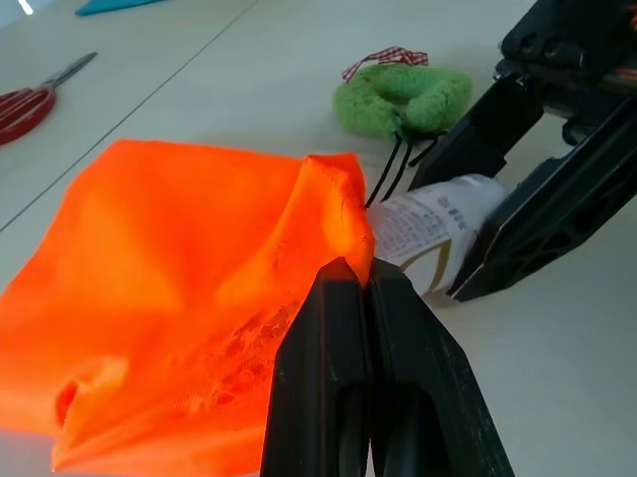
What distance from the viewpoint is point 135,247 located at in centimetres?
15.6

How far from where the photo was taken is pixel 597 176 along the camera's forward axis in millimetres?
107

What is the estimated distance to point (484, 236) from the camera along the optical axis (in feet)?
0.402

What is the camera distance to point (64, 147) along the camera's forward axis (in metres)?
0.295

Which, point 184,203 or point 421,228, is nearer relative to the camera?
point 421,228

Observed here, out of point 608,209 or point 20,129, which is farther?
point 20,129

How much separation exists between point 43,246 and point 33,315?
3.5 cm

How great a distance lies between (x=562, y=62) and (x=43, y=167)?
1.021ft

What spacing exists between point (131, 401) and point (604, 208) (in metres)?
0.150

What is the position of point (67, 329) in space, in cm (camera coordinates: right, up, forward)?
(-9.7, -3.5, 15.3)

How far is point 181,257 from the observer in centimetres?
15.1

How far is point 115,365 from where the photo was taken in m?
0.131

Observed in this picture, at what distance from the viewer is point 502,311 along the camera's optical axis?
14.5 centimetres

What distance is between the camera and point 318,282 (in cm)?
7.8

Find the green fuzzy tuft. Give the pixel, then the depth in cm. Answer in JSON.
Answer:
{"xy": [404, 99], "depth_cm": 23.6}

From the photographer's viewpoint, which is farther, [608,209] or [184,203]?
[184,203]

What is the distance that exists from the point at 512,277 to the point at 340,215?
62mm

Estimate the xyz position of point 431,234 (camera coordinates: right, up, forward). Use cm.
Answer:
(3.5, 0.1, 12.6)
